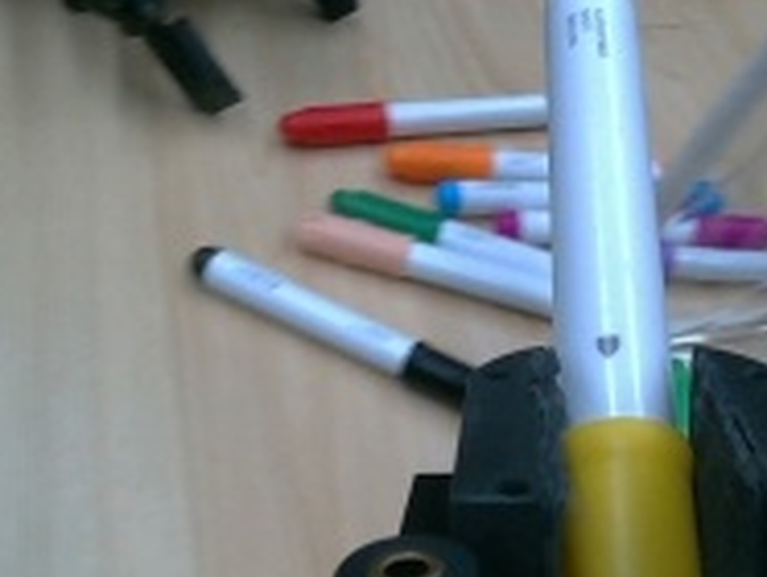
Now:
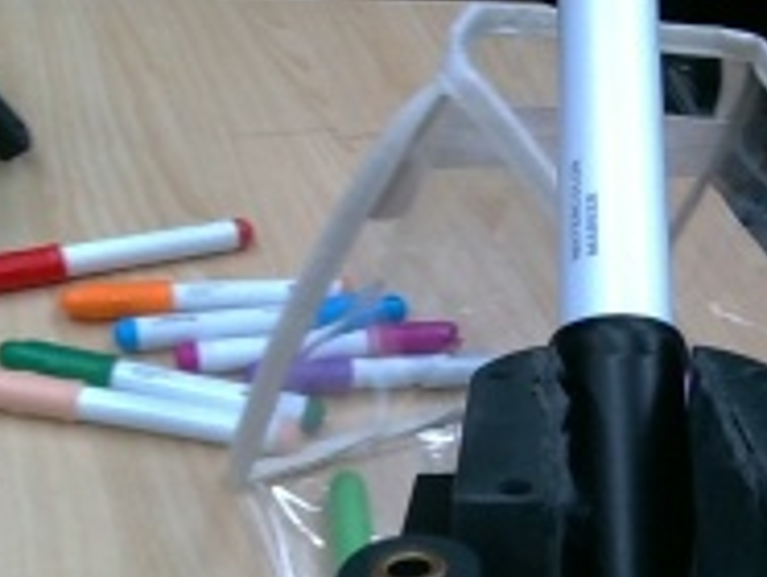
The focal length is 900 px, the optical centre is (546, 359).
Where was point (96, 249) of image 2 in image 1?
[419, 110]
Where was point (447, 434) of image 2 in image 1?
[765, 335]
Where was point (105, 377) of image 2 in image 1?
[432, 236]
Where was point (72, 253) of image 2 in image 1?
[396, 112]
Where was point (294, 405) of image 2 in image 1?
hidden
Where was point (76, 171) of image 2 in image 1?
[390, 37]
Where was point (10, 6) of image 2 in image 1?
out of view
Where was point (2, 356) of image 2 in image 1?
[335, 205]
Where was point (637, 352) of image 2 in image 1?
moved
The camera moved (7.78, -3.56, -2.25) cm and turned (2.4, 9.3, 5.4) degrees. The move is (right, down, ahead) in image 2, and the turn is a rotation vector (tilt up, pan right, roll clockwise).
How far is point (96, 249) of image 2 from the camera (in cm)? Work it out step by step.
Match in image 1: (419, 110)
Lens distortion: small
With the camera's turn undone = (419, 110) rotated by (-2.4, -9.3, -5.4) degrees = (245, 162)
Parallax in x = 245 - 96 = 149 px
Pixels from centre = 245 - 546 = -301 px
Depth = (focal length × move right - pixels from centre × move ahead) / parallax = (900 × 7.78 - (-301) × (-2.25)) / 149 = (7002 - 677.25) / 149 = 6324.75 / 149 = 42.4 cm
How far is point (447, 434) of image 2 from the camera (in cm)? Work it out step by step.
Match in image 1: (765, 335)
Lens distortion: small
With the camera's turn undone = (765, 335) rotated by (-2.4, -9.3, -5.4) degrees = (614, 360)
Parallax in x = 614 - 447 = 167 px
Pixels from centre = 614 - 546 = 68 px
Depth = (focal length × move right - pixels from centre × move ahead) / parallax = (900 × 7.78 - 68 × (-2.25)) / 167 = (7002 - (-153)) / 167 = 7155 / 167 = 42.8 cm
